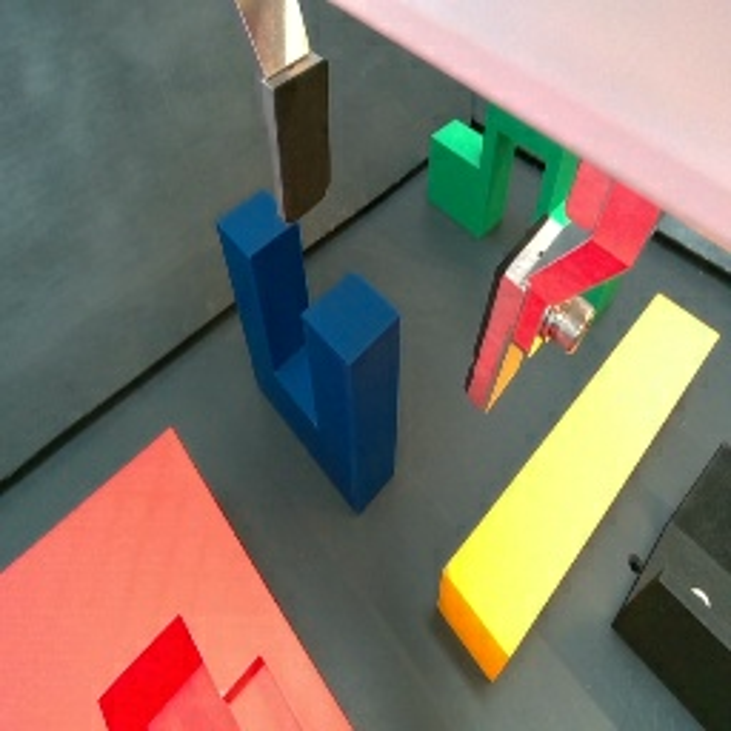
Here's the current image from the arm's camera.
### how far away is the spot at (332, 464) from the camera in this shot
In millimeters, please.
245

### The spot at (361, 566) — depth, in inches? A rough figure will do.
9

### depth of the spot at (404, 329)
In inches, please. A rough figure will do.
13

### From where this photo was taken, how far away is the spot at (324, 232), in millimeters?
365

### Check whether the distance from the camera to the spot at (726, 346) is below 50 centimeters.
yep

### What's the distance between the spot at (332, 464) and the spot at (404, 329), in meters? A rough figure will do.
0.11

